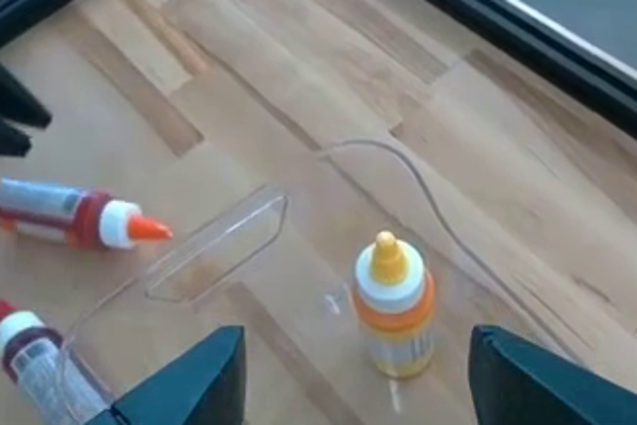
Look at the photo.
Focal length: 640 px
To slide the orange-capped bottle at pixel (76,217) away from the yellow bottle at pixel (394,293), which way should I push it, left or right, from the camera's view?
Left
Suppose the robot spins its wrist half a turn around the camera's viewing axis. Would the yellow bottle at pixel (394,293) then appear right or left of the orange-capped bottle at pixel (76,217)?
Left
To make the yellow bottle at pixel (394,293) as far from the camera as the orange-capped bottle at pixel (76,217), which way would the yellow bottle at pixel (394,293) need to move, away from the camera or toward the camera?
Away from the camera
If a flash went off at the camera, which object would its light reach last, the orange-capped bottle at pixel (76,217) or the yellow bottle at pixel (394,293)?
The orange-capped bottle
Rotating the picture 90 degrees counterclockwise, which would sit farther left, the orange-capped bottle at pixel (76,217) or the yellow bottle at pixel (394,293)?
The orange-capped bottle
